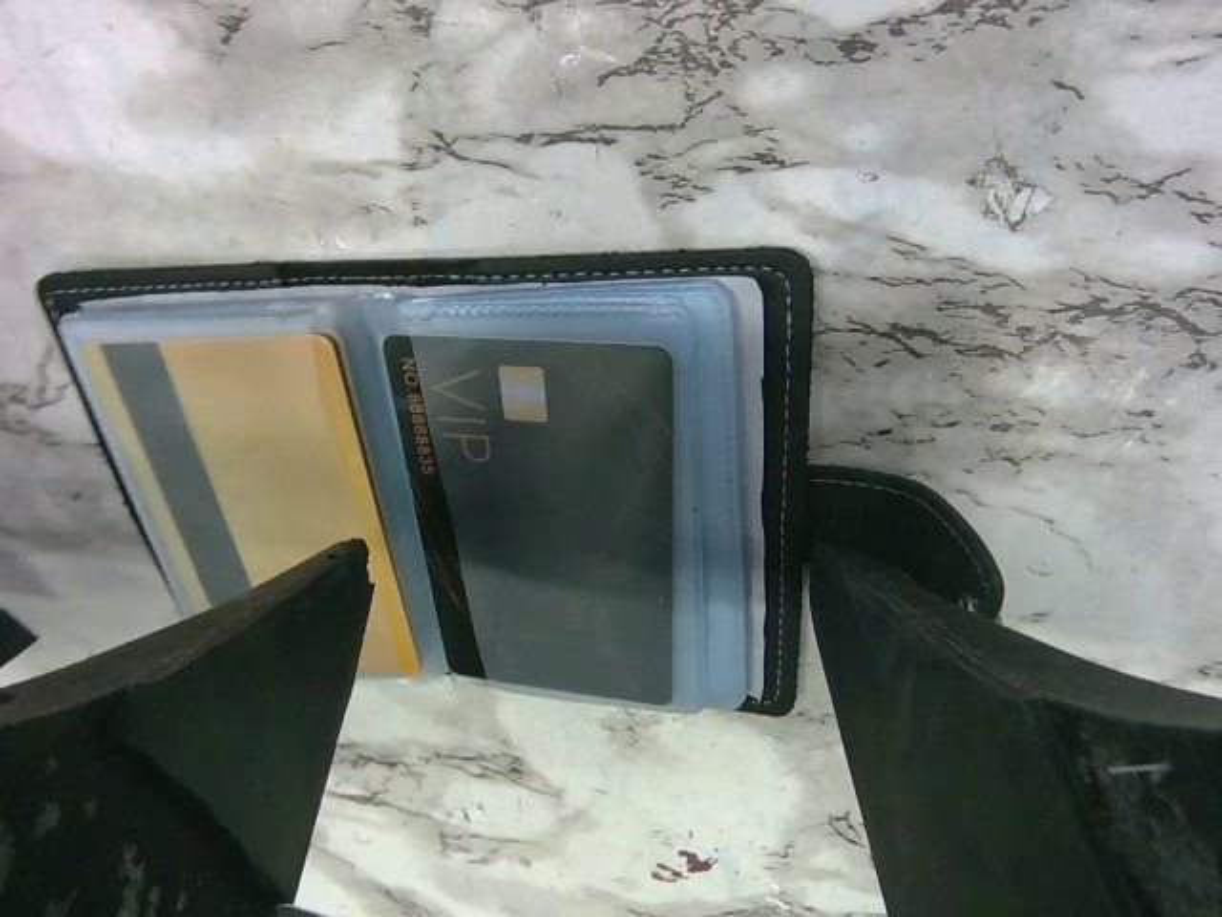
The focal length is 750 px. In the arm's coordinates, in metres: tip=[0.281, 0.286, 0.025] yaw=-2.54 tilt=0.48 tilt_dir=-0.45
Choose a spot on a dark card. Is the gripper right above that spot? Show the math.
Dark card: pixel (537, 440)
Spot straight below the gripper: (589, 558)
Offset right in the picture ≈ -0.009 m
Offset up in the picture ≈ 0.026 m
Picture right, in the arm's axes = (cos(yaw), sin(yaw)) = (cos(-2.54), sin(-2.54)) = (-0.824, -0.566)
Picture up, in the arm's axes = (-sin(yaw), cos(yaw)) = (0.566, -0.824)
Move = offset right · picture right + offset up · picture up = -0.009 · (-0.824, -0.566) + 0.026 · (0.566, -0.824) = (0.022, -0.016) m
Goal = tip + move = (0.281, 0.286) + (0.022, -0.016) = (0.303, 0.270) m
Length of the move = √(0.022² + (-0.016)²) = 0.027 m
Lined up (within 0.02 m)? 0.027 ≥ 0.02, so no
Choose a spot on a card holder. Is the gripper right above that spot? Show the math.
Card holder: pixel (711, 325)
Spot straight below the gripper: (589, 558)
Offset right in the picture ≈ 0.023 m
Offset up in the picture ≈ 0.049 m
Picture right, in the arm's axes = (cos(yaw), sin(yaw)) = (cos(-2.54), sin(-2.54)) = (-0.824, -0.566)
Picture up, in the arm's axes = (-sin(yaw), cos(yaw)) = (0.566, -0.824)
Move = offset right · picture right + offset up · picture up = 0.023 · (-0.824, -0.566) + 0.049 · (0.566, -0.824) = (0.009, -0.053) m
Goal = tip + move = (0.281, 0.286) + (0.009, -0.053) = (0.290, 0.233) m
Length of the move = √(0.009² + (-0.053)²) = 0.054 m
Lined up (within 0.02 m)? 0.054 ≥ 0.02, so no
